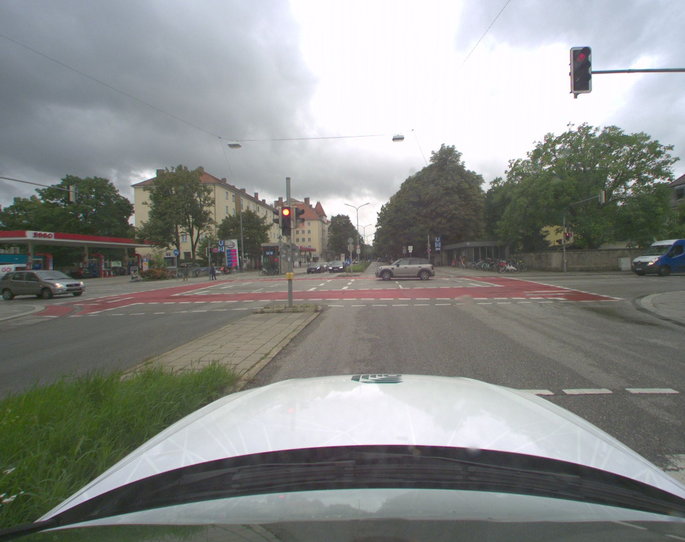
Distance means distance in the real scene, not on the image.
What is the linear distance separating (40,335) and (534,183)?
28178 millimetres

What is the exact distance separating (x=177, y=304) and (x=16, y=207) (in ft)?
265

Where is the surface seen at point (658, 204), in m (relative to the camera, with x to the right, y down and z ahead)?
(26.35, -5.43, 23.00)

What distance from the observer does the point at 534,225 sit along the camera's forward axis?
26766mm

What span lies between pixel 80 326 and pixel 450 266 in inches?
1507

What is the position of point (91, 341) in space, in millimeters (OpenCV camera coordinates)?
(-5239, 1446, 7162)

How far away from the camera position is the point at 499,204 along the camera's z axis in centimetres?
3492

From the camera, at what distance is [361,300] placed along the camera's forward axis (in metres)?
11.5

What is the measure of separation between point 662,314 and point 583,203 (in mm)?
22673

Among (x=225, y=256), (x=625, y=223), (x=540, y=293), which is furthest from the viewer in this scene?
(x=225, y=256)

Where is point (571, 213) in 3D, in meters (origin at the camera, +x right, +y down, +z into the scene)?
(21.89, -5.40, 27.16)

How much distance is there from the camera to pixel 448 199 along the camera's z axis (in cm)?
4479

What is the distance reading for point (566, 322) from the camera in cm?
669

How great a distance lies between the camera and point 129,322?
31.2ft

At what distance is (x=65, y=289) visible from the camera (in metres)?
18.4

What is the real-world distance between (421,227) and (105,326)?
4084cm

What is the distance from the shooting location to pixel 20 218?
6857cm

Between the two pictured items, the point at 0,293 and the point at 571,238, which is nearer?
the point at 0,293

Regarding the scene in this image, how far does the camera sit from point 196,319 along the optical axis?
9.22 metres

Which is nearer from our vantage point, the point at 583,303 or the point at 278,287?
the point at 583,303

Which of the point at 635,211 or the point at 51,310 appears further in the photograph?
the point at 635,211

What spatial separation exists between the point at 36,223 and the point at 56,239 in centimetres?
2864

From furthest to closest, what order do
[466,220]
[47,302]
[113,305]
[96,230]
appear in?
[96,230], [466,220], [47,302], [113,305]
